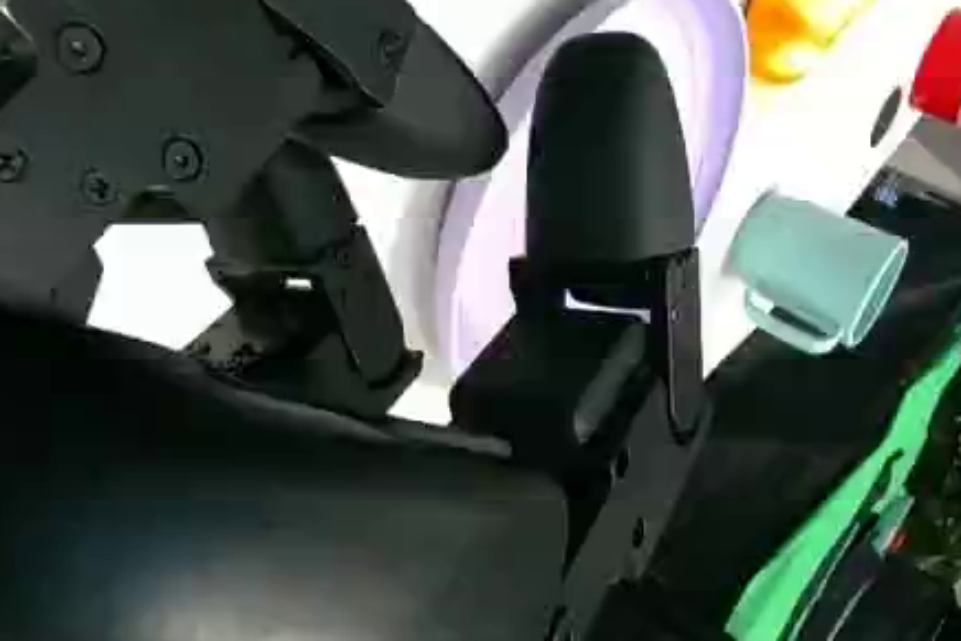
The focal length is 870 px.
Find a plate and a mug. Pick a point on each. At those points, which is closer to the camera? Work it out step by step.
Plate: pixel (702, 69), depth ≈ 39.3 cm
Mug: pixel (821, 274), depth ≈ 54.7 cm
Compare the depths: 39.3 < 54.7
Closer: plate
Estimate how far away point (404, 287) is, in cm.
30.1
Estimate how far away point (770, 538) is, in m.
0.953
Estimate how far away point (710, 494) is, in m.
0.969
